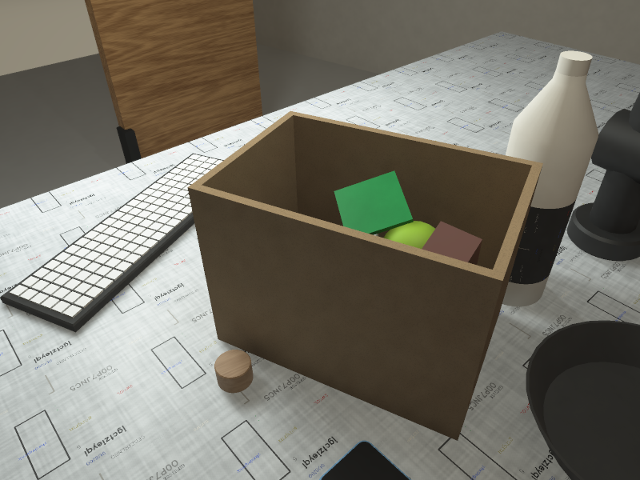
The depth of the keyboard near (x=111, y=250) is 0.74 m.
The depth of the cylinder near (x=234, y=370) is 0.56 m.
The depth of the tile near (x=374, y=205) is 0.54 m.
The depth of the bottle near (x=565, y=160) is 0.53 m.
